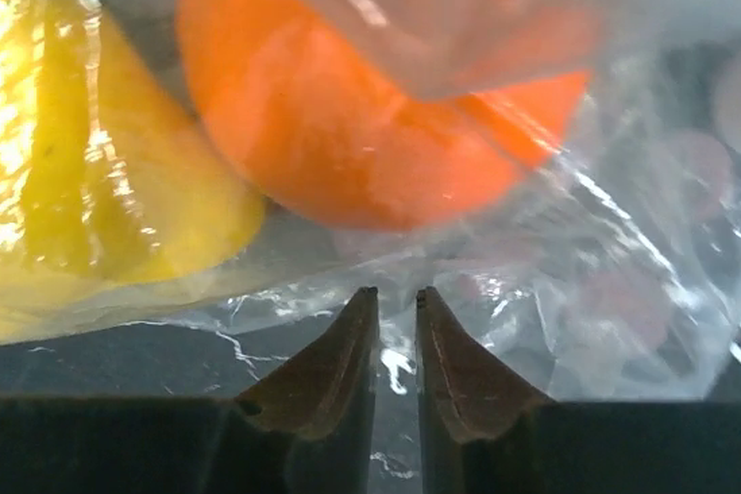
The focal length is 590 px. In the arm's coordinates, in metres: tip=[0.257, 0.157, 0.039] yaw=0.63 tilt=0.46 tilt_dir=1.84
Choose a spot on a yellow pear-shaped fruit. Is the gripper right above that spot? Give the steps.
Yellow pear-shaped fruit: pixel (33, 188)
Going straight down, the gripper lands at: (378, 244)
Offset right in the picture ≈ -0.074 m
Offset up in the picture ≈ 0.036 m
Picture right, in the arm's axes = (cos(yaw), sin(yaw)) = (cos(0.63), sin(0.63)) = (0.808, 0.589)
Picture up, in the arm's axes = (-sin(yaw), cos(yaw)) = (-0.589, 0.808)
Move = offset right × picture right + offset up × picture up = -0.074 × (0.808, 0.589) + 0.036 × (-0.589, 0.808) = (-0.081, -0.014) m
Goal = tip + move = (0.257, 0.157) + (-0.081, -0.014) = (0.176, 0.143) m
Length of the move = √((-0.081)² + (-0.014)²) = 0.082 m
Lined up (within 0.02 m)? 0.082 ≥ 0.02, so no
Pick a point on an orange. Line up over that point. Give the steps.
Orange: pixel (374, 158)
Going straight down, the gripper lands at: (378, 244)
Offset right in the picture ≈ -0.004 m
Offset up in the picture ≈ 0.037 m
Picture right, in the arm's axes = (cos(yaw), sin(yaw)) = (cos(0.63), sin(0.63)) = (0.808, 0.589)
Picture up, in the arm's axes = (-sin(yaw), cos(yaw)) = (-0.589, 0.808)
Move = offset right × picture right + offset up × picture up = -0.004 × (0.808, 0.589) + 0.037 × (-0.589, 0.808) = (-0.025, 0.028) m
Goal = tip + move = (0.257, 0.157) + (-0.025, 0.028) = (0.232, 0.185) m
Length of the move = √((-0.025)² + 0.028²) = 0.038 m
Lined up to begin with (within 0.02 m)? 0.038 ≥ 0.02, so no
